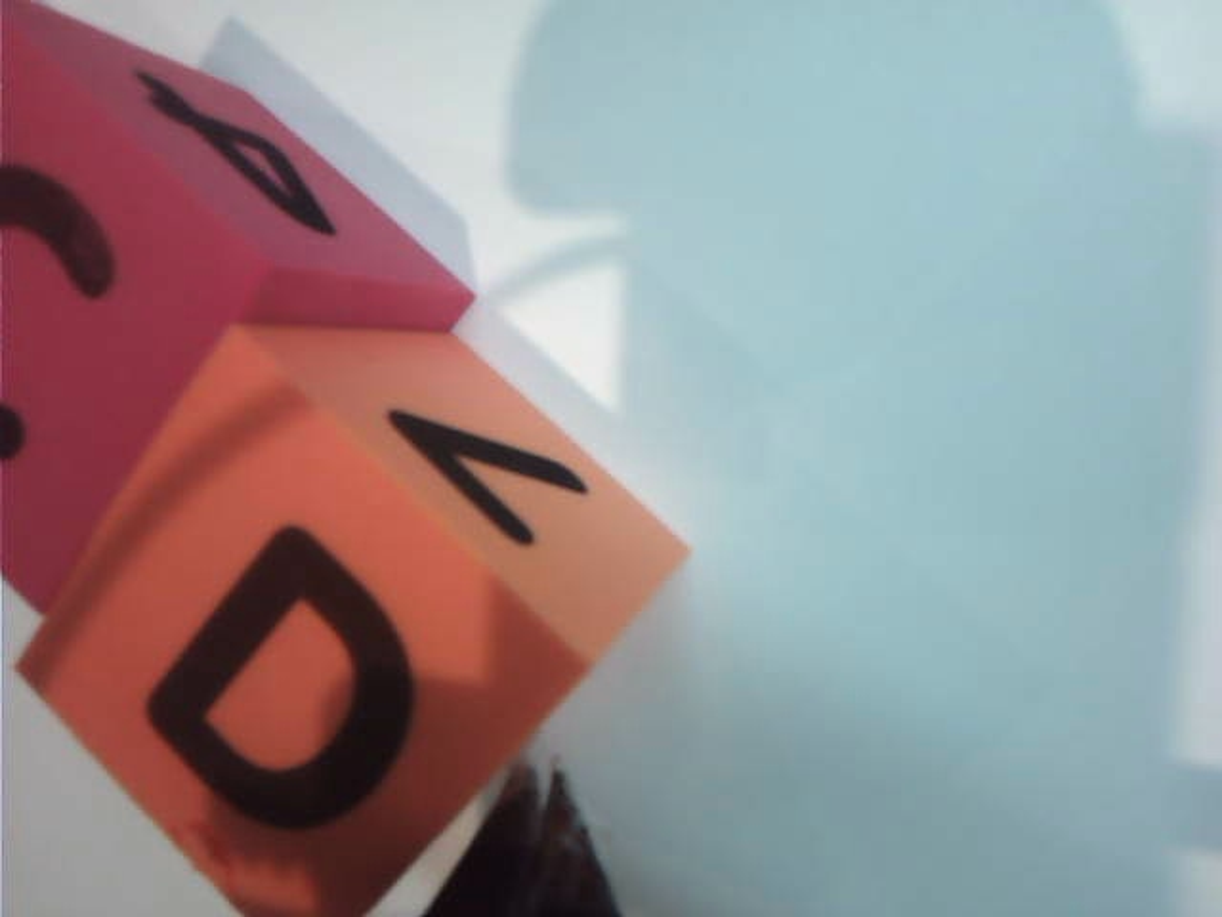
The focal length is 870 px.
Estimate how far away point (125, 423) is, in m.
0.092
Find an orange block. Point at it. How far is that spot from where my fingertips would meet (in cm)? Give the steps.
Where the fingertips would meet: at (540, 793), depth ≈ 9.6 cm
Orange block: at (354, 572), depth ≈ 8.6 cm
Ahead = object depth - fingertip depth = 8.6 - 9.6 = -1.0 cm
Right of the fingertips ≈ -1.8 cm
Down from the fingertips ≈ -2.6 cm
Distance = √(ahead² + right² + down²) = √((-1.0)² + (-1.8)² + (-2.6)²) = 3.3 cm
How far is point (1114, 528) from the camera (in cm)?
11.6
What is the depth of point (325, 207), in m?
0.115
